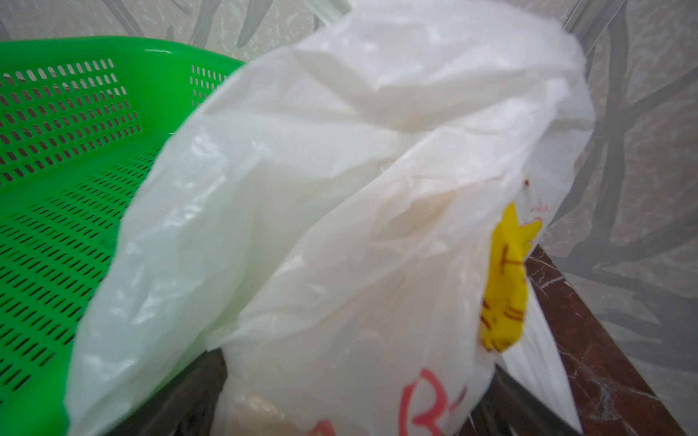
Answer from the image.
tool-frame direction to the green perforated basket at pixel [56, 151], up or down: up
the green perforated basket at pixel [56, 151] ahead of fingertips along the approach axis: 6.5 inches
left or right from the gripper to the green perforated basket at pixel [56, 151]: left
